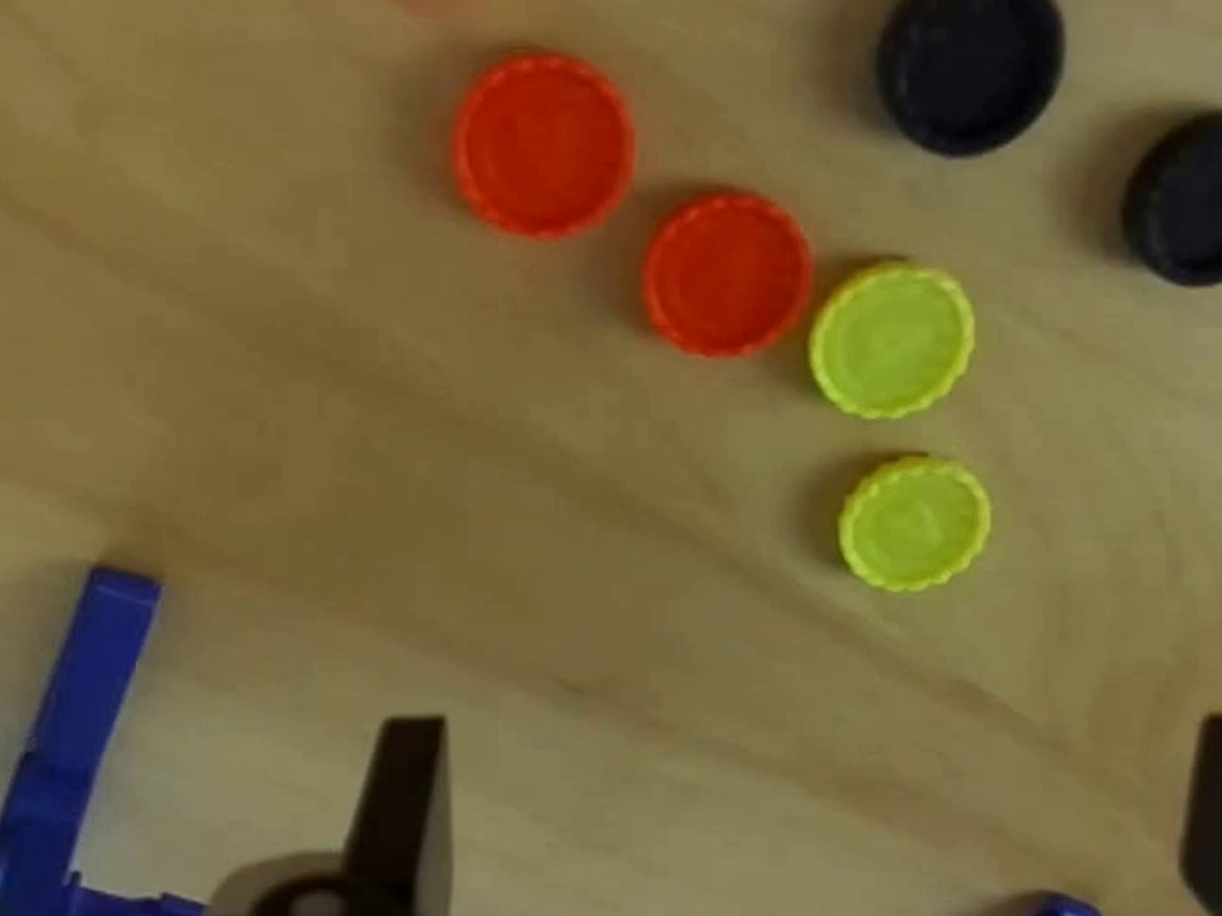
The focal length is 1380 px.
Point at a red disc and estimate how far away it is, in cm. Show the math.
Position in the image: (731, 252)
Edge pixels: (644, 274), (811, 274)
Span in pixels = 811 - 644 = 167 px
Actual span ~ 3.1 cm
Distance = focal length * actual span / span in pixels = 1380 * 3.1 / 167 = 25.6 cm
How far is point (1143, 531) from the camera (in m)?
0.31
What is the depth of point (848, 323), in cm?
26.8
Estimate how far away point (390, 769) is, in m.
0.14
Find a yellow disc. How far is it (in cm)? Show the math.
Position in the image: (899, 327)
Edge pixels: (811, 340), (973, 340)
Span in pixels = 973 - 811 = 162 px
Actual span ~ 3.2 cm
Distance = focal length * actual span / span in pixels = 1380 * 3.2 / 162 = 27.3 cm
